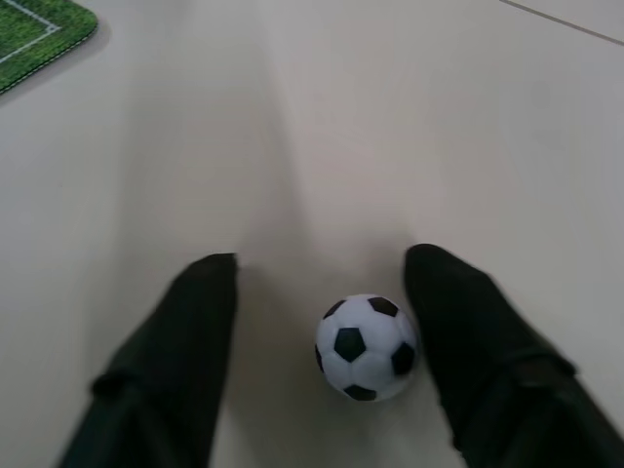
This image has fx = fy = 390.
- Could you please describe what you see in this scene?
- A small black and white soccer ball rests on a plain, pale surface, between two dark gripper fingers. In the top left corner, part of a green, grass-patterned item with white lines and a stitched edge is visible.
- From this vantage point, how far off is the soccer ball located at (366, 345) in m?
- about 0.078 m
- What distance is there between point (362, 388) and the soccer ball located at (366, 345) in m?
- about 0.010 m
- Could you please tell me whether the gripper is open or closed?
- The gripper is open, with a gap between its two fingers.
